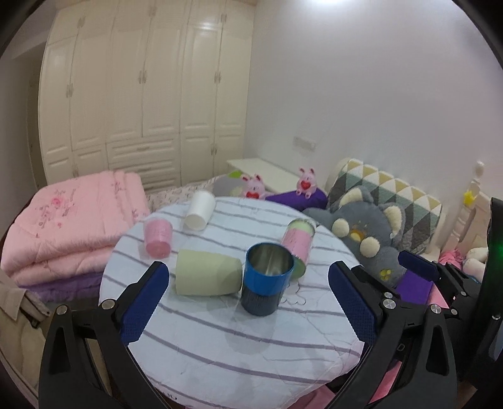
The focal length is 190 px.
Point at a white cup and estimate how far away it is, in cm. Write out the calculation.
Pixel: (203, 203)
Edge pixels: (189, 206), (211, 214)
Span in the image = √((211 − 189)² + (214 − 206)²) = 23 px
Physical span ≈ 5.8 cm
Distance from the camera = focal length × physical span / span in the image = 190 × 5.8 / 23 = 47.9 cm
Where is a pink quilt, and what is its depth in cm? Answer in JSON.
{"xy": [105, 200], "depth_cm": 86.8}
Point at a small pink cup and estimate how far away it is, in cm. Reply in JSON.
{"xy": [157, 230], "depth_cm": 35.9}
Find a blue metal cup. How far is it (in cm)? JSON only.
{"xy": [269, 263], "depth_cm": 25.8}
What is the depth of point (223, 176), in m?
1.582
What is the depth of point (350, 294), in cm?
7.9
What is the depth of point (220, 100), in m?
1.847
